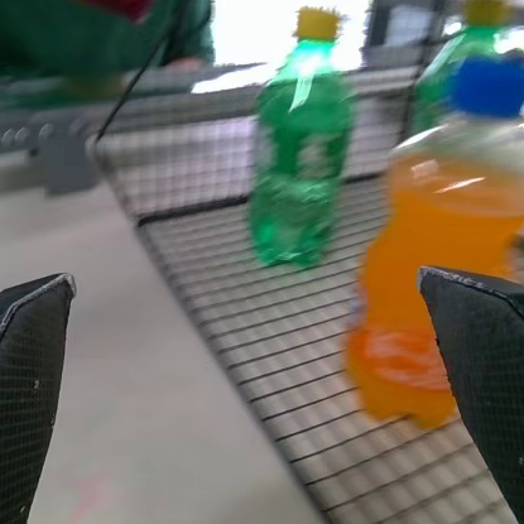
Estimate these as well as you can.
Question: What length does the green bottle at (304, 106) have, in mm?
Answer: 157

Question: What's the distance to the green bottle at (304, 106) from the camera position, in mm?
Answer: 294

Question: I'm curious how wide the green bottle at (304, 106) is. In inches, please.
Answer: 2

